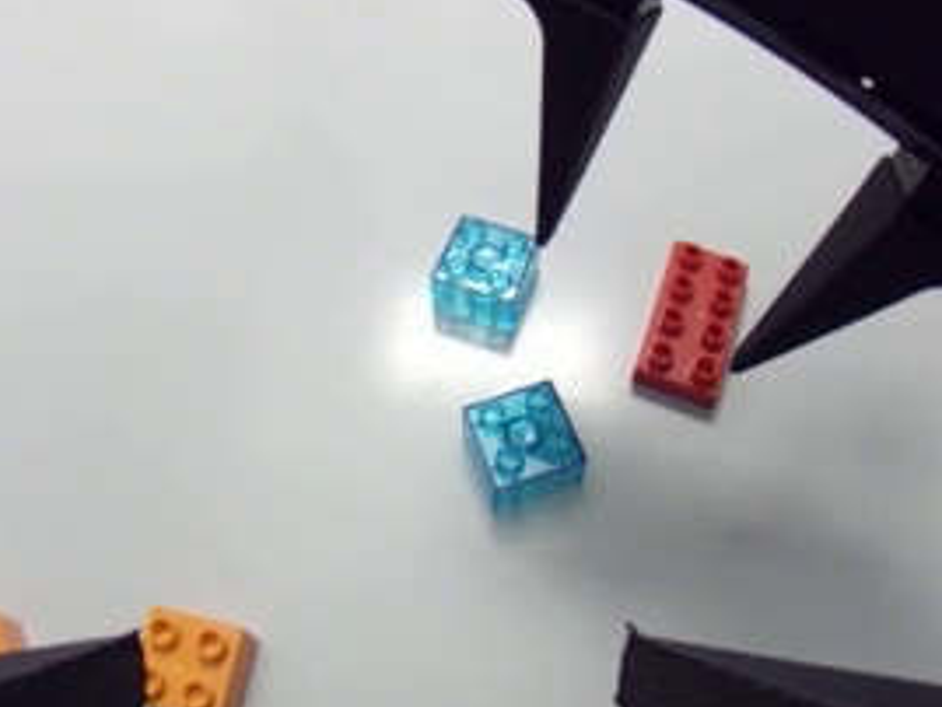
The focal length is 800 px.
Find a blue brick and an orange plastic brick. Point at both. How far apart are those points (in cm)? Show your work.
Blue brick: pixel (527, 453), depth ≈ 24.4 cm
Orange plastic brick: pixel (197, 649), depth ≈ 22.5 cm
Offset in the image plane ≈ 11.5 cm
Depth offset = 24.4 − 22.5 = 1.9 cm
Distance = √(offset in the image plane² + depth offset²) = √(11.5² + 1.9²) = 11.7 cm
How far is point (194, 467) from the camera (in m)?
0.276
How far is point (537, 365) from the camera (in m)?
0.277
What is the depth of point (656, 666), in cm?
10.1
